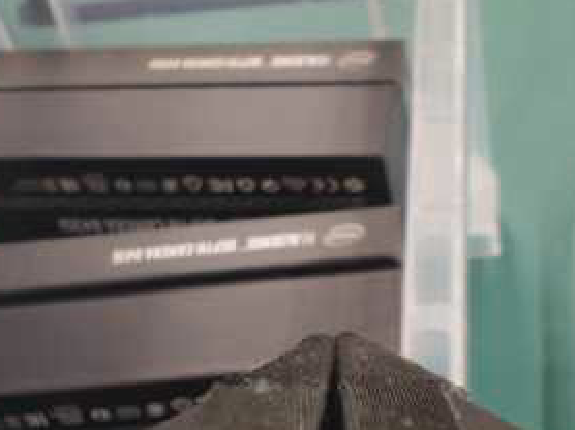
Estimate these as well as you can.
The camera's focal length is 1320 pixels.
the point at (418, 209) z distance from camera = 31.7 cm
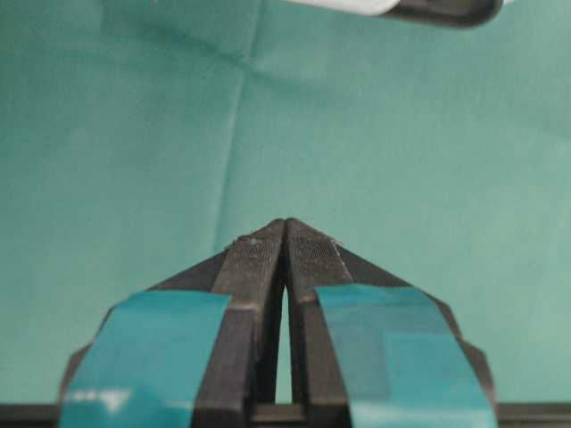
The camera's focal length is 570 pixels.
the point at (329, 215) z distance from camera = 29.0 cm
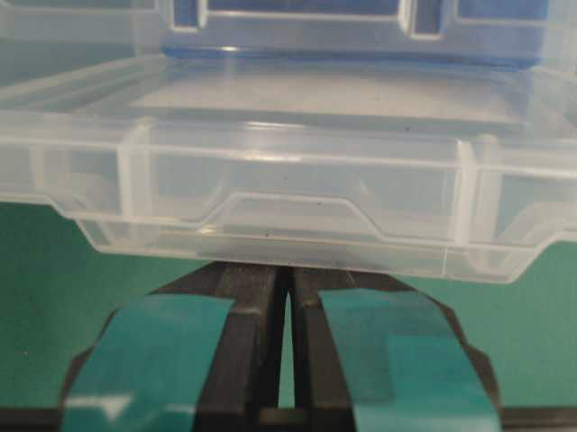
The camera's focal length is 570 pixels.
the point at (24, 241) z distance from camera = 31.7 cm
